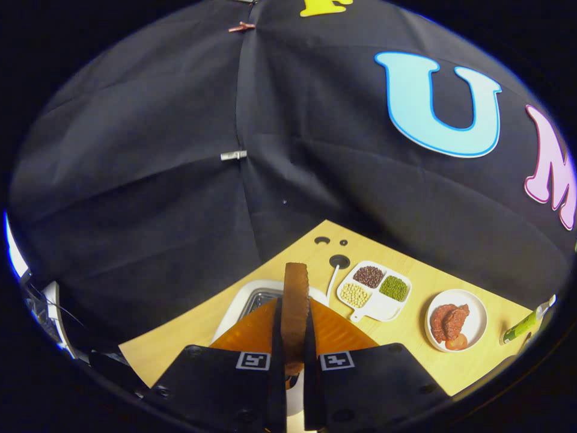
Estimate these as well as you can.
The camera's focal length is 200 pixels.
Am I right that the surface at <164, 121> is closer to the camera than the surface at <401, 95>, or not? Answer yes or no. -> No
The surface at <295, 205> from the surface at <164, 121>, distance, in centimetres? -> 58.6 centimetres
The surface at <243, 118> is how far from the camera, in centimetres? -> 61.4 centimetres
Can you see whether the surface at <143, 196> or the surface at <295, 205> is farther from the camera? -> The surface at <295, 205>
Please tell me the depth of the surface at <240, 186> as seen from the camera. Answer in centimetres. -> 72.7 centimetres
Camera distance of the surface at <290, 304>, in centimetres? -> 10.5 centimetres
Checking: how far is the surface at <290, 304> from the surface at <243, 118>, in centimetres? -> 70.7 centimetres
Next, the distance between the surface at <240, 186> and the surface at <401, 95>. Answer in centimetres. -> 63.4 centimetres
